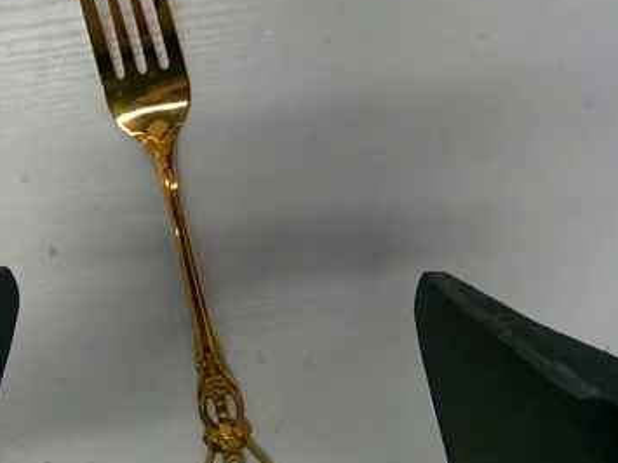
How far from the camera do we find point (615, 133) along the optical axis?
0.24 metres

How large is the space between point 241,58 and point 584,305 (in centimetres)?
14.8

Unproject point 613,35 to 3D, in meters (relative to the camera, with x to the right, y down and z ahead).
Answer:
(0.100, -0.065, 0.233)

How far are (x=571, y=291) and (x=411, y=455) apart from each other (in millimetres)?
81

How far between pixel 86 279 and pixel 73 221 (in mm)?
19

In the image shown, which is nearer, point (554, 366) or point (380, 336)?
point (554, 366)

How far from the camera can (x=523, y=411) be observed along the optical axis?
3.81 inches

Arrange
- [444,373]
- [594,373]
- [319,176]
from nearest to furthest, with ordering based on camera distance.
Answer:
[594,373] → [444,373] → [319,176]

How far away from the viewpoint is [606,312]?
0.829 ft

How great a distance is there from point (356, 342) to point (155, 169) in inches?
3.53

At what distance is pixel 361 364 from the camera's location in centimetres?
23.9

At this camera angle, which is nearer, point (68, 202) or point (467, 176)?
point (68, 202)

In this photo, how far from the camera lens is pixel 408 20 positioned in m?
0.22

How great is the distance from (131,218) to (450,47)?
0.382ft

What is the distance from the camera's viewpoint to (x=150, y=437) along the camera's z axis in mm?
230

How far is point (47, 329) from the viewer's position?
0.710 feet

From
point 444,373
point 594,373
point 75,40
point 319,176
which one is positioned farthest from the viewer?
point 319,176

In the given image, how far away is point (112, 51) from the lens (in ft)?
0.67

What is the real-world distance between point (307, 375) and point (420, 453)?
0.05 m

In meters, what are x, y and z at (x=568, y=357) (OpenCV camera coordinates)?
(0.035, 0.017, 0.098)

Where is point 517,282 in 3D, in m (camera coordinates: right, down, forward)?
(0.072, 0.018, 0.244)

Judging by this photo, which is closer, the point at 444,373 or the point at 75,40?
the point at 444,373

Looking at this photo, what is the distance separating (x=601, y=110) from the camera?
0.777 ft
